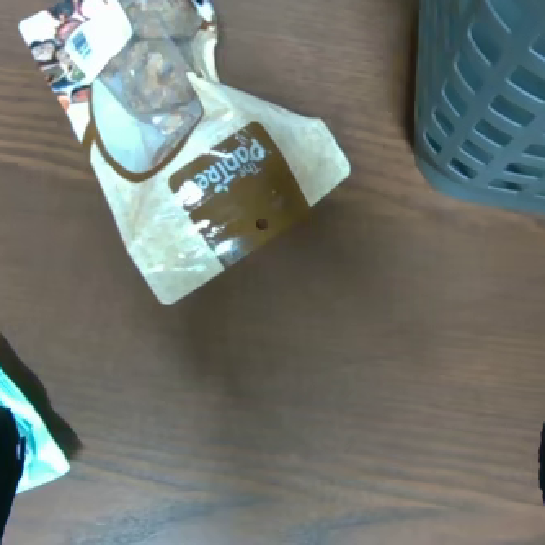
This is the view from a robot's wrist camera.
Measured along the approach axis, the fingertips are short of the brown-and-white snack packet by 24.3 cm.
The left/right displacement of the brown-and-white snack packet relative to the tool tip is 4.0 cm to the left.
